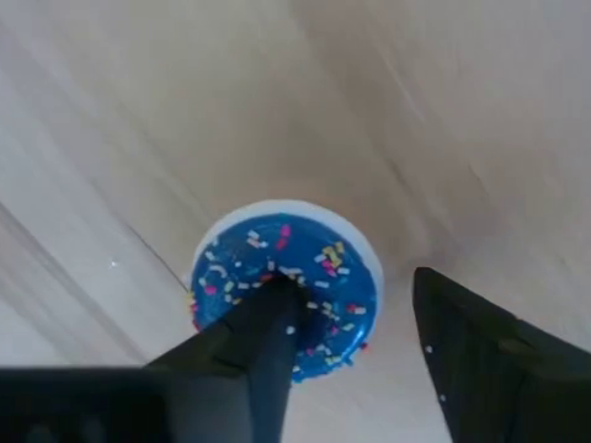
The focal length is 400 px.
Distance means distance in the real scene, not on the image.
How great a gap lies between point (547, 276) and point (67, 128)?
0.413ft

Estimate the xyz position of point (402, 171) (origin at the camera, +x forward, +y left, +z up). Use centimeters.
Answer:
(9.5, -2.6, 1.2)

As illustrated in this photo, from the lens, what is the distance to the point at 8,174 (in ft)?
0.346

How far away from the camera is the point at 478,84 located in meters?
0.086

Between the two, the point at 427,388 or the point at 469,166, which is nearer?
the point at 469,166

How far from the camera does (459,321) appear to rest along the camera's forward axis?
0.244 ft

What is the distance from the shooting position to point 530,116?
87mm

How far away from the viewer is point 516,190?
0.306ft

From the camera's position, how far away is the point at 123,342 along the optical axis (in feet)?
0.393

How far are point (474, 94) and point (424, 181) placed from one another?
2.3 centimetres

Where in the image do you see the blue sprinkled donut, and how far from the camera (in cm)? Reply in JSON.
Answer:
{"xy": [309, 256], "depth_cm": 8.3}

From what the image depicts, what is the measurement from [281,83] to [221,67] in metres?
0.014

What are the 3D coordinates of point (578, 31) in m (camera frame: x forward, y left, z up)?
(0.081, -0.060, 0.041)

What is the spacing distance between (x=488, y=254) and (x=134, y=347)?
4.03 inches

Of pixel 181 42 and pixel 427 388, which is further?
pixel 427 388

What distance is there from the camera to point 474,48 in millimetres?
84

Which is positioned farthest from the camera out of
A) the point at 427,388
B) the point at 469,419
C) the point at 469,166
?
the point at 427,388

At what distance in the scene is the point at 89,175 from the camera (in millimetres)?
103
